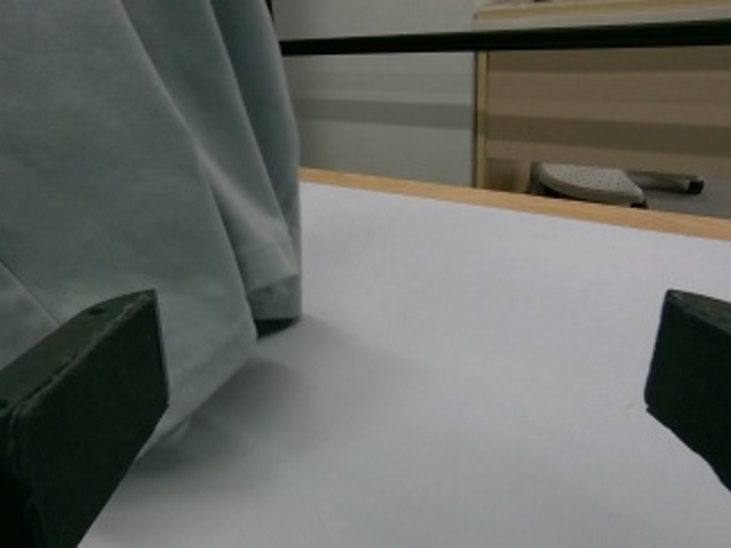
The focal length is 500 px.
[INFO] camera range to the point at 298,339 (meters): 0.326
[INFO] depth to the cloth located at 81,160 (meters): 0.192
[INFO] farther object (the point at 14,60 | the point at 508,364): point at 508,364
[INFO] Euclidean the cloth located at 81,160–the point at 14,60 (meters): 0.039
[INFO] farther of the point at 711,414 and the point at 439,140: point at 439,140
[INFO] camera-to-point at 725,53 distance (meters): 1.158
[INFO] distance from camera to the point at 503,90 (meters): 1.460
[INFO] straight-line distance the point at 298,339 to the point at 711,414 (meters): 0.264
